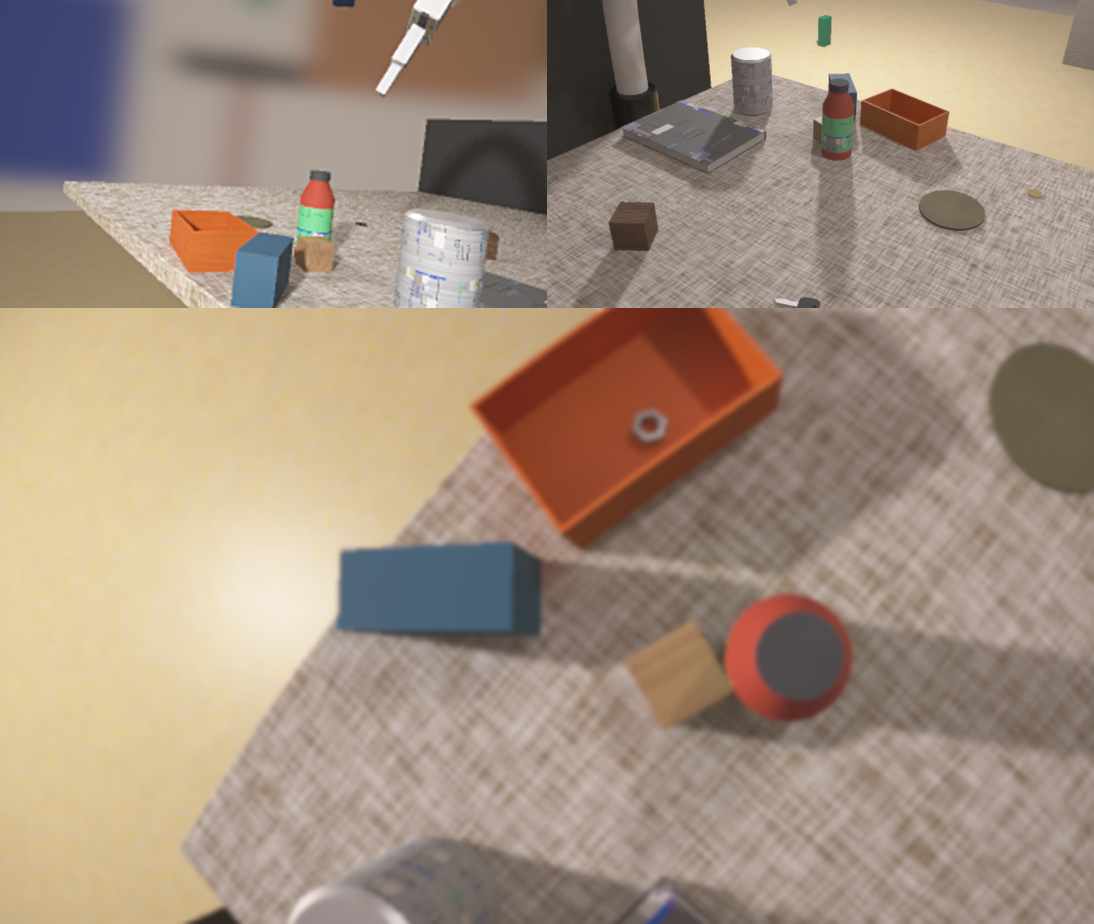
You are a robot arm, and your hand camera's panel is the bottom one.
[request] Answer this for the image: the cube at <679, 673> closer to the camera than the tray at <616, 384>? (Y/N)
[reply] Y.
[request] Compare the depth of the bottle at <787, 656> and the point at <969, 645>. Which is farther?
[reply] The point at <969, 645>.
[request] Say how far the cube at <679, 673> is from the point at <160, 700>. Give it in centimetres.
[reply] About 151.7 cm.
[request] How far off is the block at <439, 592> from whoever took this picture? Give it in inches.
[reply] About 13.2 in.
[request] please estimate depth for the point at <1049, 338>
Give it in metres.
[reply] About 0.317 m.
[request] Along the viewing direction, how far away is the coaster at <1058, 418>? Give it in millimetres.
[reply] About 311 mm.
